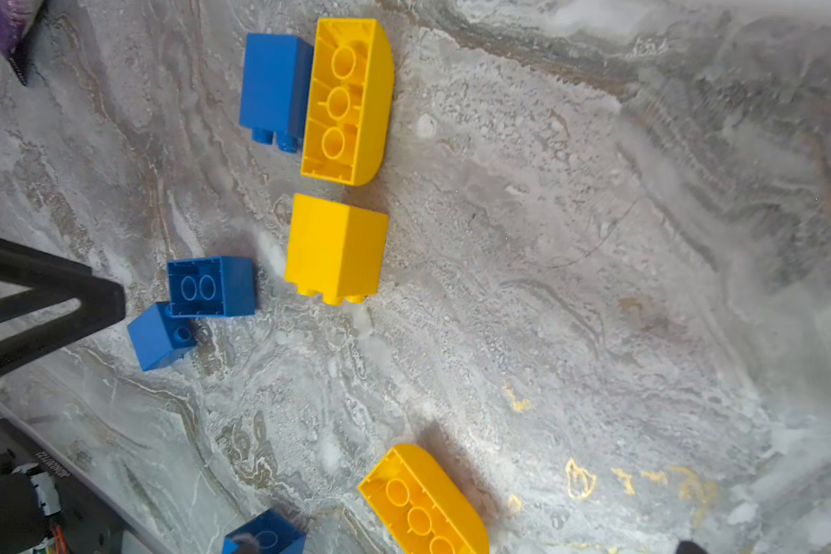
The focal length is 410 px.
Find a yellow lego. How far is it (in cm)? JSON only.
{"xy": [351, 89], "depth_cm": 18.8}
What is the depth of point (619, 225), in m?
0.17
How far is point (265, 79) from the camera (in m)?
0.19
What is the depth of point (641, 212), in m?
0.16
